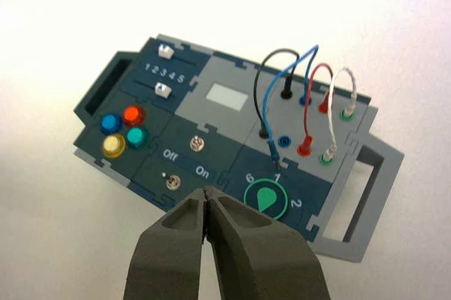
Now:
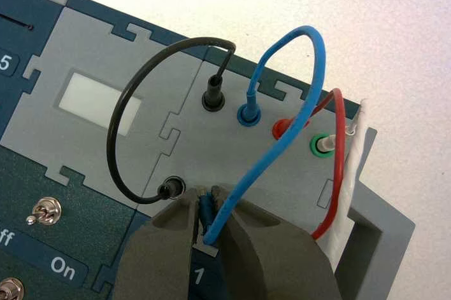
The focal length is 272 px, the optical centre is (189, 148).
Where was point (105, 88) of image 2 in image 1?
[229, 89]
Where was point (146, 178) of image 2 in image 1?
[249, 130]
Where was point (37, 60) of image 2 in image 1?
[196, 77]
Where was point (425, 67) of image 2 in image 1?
[430, 94]
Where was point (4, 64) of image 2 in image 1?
[180, 79]
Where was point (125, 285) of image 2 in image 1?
on the gripper
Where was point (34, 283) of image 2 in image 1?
[185, 179]
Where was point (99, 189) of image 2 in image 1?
[224, 135]
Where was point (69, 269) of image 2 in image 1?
[205, 172]
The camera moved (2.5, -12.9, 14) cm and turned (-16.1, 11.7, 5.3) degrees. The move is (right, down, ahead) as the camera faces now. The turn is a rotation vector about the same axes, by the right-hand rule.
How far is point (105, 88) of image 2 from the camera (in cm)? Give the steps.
In image 1: (229, 89)
Lens distortion: small
With the camera's turn undone = (229, 89) rotated by (16.1, -11.7, -5.3) degrees = (164, 1)
Parallax in y = 1 − 88 = -87 px
Pixels from centre = 1 − 148 = -147 px
Depth = (focal length × move down − pixels from centre × move ahead) / parallax = (272 × (-12.9) − (-147) × 14) / (-87) = (-3508.8 − (-2058)) / (-87) = -1450.8 / (-87) = 16.7 cm
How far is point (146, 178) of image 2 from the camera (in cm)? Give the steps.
In image 1: (249, 130)
Lens distortion: small
With the camera's turn undone = (249, 130) rotated by (16.1, -11.7, -5.3) degrees = (189, 48)
Parallax in y = 48 − 178 = -130 px
Pixels from centre = 48 − 148 = -100 px
Depth = (focal length × move down − pixels from centre × move ahead) / parallax = (272 × (-12.9) − (-100) × 14) / (-130) = (-3508.8 − (-1400)) / (-130) = -2108.8 / (-130) = 16.2 cm
